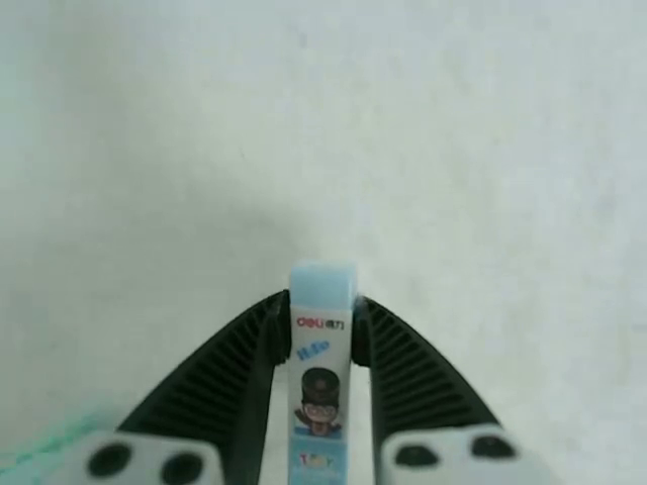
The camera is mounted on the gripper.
**Need depth of pixel 158,65 from the camera. (in cm)**
I'd estimate 16.5 cm.

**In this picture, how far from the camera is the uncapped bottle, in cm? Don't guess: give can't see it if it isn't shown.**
can't see it

**Locate a pale blue rectangular eraser and estimate the distance from the camera (cm). Don't guess: give can't see it if it isn't shown.**
320,374, 13.1 cm

